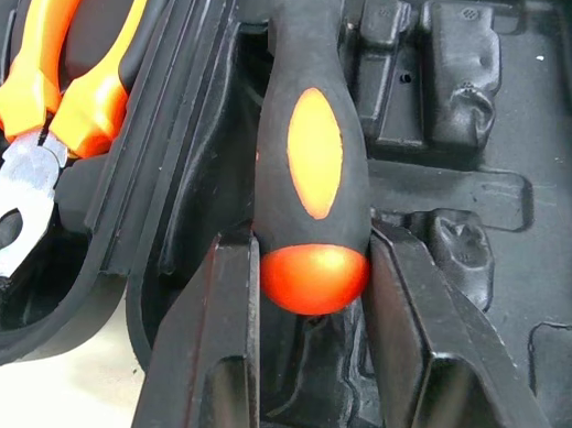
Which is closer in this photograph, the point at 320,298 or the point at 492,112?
the point at 320,298

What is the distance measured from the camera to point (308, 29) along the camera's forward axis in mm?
109

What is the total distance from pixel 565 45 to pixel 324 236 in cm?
12.4

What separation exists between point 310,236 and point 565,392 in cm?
8.5

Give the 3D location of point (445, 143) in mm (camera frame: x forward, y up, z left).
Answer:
(126, 20, -46)

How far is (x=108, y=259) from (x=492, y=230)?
0.106 meters

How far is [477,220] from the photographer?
11.4 centimetres

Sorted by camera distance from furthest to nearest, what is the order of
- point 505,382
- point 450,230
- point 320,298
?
point 450,230 → point 320,298 → point 505,382

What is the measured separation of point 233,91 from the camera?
0.136 m

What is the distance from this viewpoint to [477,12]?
0.440 ft

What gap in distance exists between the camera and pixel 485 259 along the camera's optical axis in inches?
4.28

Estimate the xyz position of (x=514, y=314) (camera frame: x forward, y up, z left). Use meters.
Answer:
(0.120, -0.027, -0.062)

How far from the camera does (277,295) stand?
82mm

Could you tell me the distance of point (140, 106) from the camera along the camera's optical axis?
0.119 m

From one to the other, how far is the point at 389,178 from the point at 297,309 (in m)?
0.067

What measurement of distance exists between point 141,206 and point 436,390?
0.263ft

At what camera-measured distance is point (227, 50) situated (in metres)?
0.136

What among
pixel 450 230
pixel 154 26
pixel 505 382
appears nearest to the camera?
pixel 505 382

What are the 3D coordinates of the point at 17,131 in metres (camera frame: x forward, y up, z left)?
(0.127, 0.025, 0.080)

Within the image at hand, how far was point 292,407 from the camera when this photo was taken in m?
0.099

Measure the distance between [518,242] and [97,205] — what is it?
0.381ft

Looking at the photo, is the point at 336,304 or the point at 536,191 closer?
the point at 336,304

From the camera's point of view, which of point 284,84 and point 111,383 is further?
point 111,383
